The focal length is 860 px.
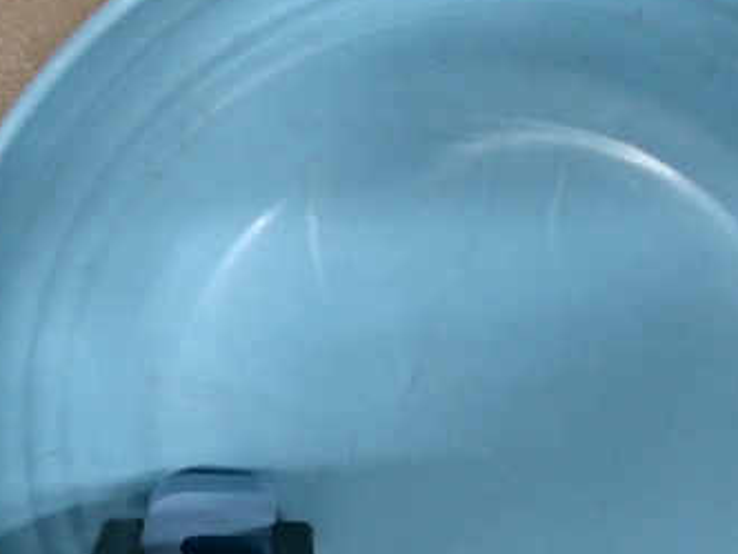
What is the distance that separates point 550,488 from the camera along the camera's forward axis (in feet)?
0.546

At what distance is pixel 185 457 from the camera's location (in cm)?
15.9

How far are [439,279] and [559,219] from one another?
0.076 ft

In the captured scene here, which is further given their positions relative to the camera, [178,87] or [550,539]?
[550,539]

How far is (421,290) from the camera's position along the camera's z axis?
0.514 ft

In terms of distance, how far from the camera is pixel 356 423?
161 millimetres

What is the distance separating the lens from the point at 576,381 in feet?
0.533

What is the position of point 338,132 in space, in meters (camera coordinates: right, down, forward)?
(-0.006, -0.025, 0.149)

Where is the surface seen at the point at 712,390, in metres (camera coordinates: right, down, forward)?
(0.061, 0.021, 0.165)

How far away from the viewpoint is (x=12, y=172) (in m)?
0.128

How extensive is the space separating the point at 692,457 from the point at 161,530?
0.098m

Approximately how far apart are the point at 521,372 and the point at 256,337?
4.9 cm

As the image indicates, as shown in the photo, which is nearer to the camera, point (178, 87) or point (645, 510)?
point (178, 87)

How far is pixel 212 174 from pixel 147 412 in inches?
1.81

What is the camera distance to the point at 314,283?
0.155 meters

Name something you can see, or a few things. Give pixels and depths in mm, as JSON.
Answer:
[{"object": "pale blue letter", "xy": [210, 543], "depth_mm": 148}, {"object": "blue plate", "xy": [476, 181], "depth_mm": 154}]

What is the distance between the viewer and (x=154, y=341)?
0.154 meters
